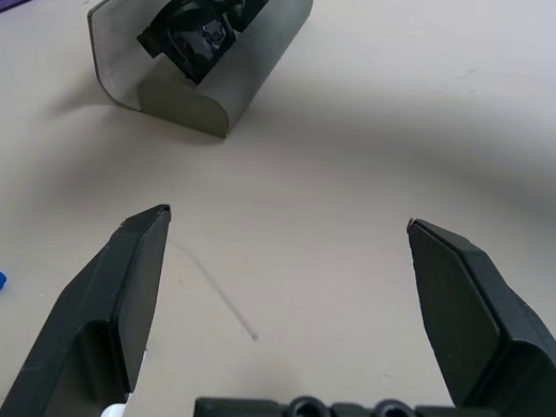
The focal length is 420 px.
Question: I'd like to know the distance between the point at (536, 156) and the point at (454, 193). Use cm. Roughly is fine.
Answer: 7

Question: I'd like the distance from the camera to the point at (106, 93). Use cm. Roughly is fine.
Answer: 25

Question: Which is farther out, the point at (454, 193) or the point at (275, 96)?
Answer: point at (275, 96)

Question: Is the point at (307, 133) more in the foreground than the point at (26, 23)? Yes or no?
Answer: Yes

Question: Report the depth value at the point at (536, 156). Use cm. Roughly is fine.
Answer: 25

